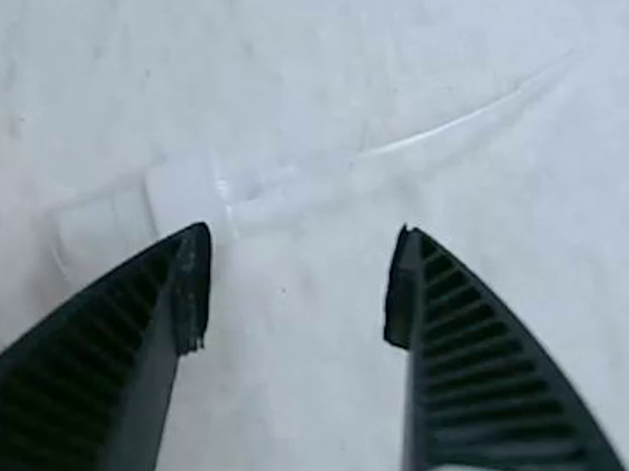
Next, the distance between pixel <362, 405> and pixel <284, 261>.
a: 3.9 cm
b: 1.0 cm
c: 2.0 cm
d: 7.7 cm
Answer:
a
Next, the distance between pixel <358, 395> and pixel <376, 454>. In centimetres, please.
Answer:
1.3 cm
Next, the distance between pixel <40, 72> and pixel <553, 341>.
a: 15.5 cm
b: 30.7 cm
c: 7.8 cm
Answer:
a
Looking at this photo, what's the depth of pixel <376, 454>?
a: 37.6 cm
b: 18.2 cm
Answer:
b
Give the depth of pixel <362, 405> relative to the camera.
a: 9.1 cm
b: 18.6 cm
Answer:
b
I want to know how far pixel <358, 395> is from the camera.
a: 37.7 cm
b: 18.7 cm
c: 9.3 cm
Answer:
b
Where along the depth axis is pixel <284, 261>, counting from the camera?
a: 33.5 cm
b: 19.9 cm
c: 56.6 cm
d: 11.8 cm
Answer:
b
Compute the depth of pixel <553, 341> in camera coordinates.
a: 9.8 cm
b: 13.8 cm
c: 19.4 cm
d: 27.3 cm
Answer:
c
